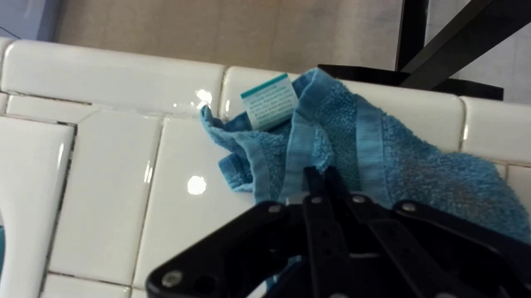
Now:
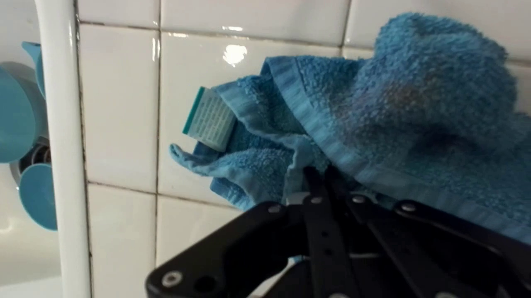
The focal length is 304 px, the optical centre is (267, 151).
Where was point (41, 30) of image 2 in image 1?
[2, 275]
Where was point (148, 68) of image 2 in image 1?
out of view
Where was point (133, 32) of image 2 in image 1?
[102, 287]
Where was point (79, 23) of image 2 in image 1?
[47, 272]
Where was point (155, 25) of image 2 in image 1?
[127, 282]
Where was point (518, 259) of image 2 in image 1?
on the gripper
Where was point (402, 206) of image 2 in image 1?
on the gripper
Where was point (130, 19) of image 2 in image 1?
[101, 274]
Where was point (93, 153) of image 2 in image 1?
out of view
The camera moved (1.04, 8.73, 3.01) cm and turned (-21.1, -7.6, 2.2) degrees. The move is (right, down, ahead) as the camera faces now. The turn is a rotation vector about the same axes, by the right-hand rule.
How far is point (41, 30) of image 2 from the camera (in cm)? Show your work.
Same point in image 1: (2, 275)
Lens distortion: small
Without the rotation = (2, 275) rotated by (21.1, 7.6, -2.2) degrees = (84, 159)
Disparity in y = 159 − 30 = 129 px
Pixels from centre = 159 − 151 = 8 px
Depth = (focal length × move down − pixels from centre × move ahead) / disparity = (304 × 8.73 − 8 × 3.01) / 129 = (2653.92 − 24.08) / 129 = 2629.84 / 129 = 20.4 cm
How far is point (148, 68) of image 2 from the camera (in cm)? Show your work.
Same point in image 1: out of view, so can't triangulate
Depth by eye ≈ 19.6 cm
